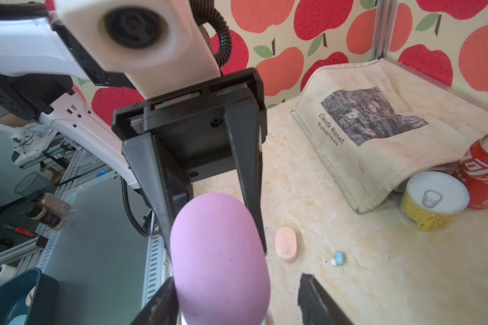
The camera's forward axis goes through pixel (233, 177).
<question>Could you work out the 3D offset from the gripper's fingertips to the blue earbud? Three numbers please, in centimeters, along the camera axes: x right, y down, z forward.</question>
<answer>(17.4, 9.2, 26.4)</answer>
